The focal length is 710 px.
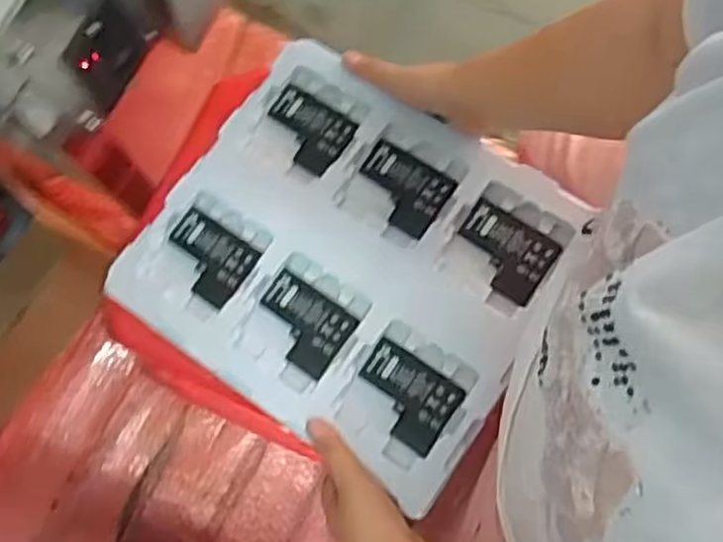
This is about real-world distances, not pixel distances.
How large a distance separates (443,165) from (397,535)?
0.964 ft

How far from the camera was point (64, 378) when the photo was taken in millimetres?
1050

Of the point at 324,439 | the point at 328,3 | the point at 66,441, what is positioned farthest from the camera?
the point at 328,3

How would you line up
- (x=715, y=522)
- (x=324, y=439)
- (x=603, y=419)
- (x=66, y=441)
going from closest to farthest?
(x=715, y=522)
(x=603, y=419)
(x=324, y=439)
(x=66, y=441)

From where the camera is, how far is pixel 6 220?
0.846 meters

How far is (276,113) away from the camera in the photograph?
0.626 m

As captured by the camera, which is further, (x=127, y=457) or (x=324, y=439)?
(x=127, y=457)

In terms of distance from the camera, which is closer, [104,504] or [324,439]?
[324,439]

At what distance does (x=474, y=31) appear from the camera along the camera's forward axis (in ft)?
4.008

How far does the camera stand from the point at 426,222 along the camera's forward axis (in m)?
0.582

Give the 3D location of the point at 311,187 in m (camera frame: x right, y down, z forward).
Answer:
(-0.042, -0.070, 0.597)

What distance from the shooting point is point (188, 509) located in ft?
3.511

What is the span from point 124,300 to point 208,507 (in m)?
0.593

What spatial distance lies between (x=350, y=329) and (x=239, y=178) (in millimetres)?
163

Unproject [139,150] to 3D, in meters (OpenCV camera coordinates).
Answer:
(-0.359, -0.194, 1.148)

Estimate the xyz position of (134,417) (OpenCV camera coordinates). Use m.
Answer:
(-0.345, 0.223, 1.080)

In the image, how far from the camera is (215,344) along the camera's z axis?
57.1 cm

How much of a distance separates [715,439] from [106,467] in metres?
1.028

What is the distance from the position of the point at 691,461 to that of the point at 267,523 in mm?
971

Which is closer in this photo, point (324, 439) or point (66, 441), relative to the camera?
point (324, 439)

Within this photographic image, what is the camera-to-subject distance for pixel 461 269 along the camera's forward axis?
57.0 cm

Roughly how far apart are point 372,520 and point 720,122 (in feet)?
1.125

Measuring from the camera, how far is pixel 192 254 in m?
0.595
